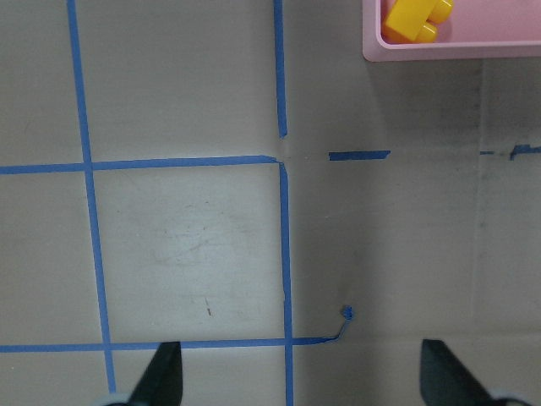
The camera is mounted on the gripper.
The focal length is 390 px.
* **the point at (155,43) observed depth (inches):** 18
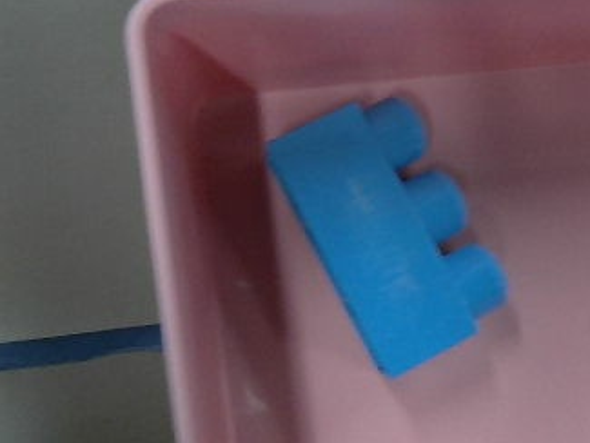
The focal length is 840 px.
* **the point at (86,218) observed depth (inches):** 13
